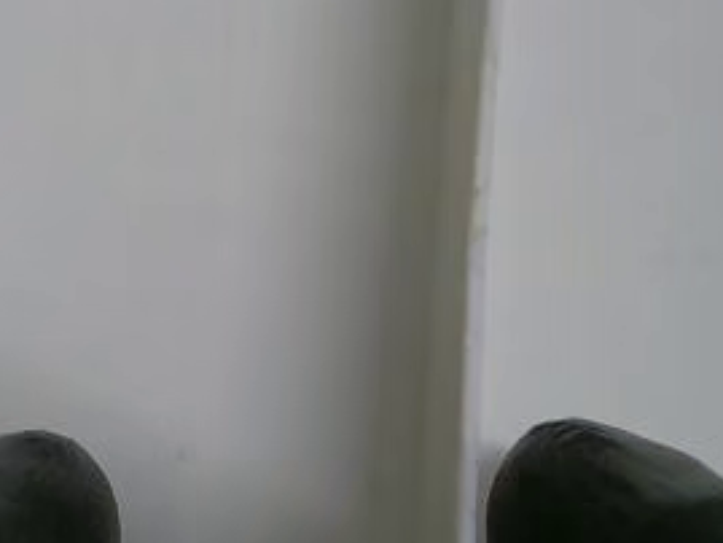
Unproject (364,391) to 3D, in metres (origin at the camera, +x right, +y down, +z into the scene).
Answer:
(0.000, 0.013, 0.119)

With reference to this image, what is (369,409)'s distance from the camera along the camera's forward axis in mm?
117

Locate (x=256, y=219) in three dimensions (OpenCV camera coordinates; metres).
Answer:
(-0.013, -0.006, 0.131)

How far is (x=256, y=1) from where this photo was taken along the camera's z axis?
5.80 inches

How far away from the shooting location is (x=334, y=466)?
114mm

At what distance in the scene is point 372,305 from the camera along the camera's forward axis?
12.4 centimetres

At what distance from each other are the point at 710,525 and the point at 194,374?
64 mm

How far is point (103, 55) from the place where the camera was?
0.146m

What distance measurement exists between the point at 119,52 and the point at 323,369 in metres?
0.055

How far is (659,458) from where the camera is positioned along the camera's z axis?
0.087m

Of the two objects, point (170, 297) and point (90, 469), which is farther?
point (170, 297)

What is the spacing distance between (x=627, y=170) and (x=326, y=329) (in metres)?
0.040

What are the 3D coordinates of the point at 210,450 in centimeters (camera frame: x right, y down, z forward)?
(-1.6, 1.9, 11.7)

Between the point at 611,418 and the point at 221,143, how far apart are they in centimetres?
5.7

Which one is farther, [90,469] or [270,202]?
[270,202]

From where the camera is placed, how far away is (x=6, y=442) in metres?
0.092

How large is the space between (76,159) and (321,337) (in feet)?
0.136

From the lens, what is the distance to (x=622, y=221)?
0.130m

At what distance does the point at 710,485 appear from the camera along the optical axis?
0.258 ft
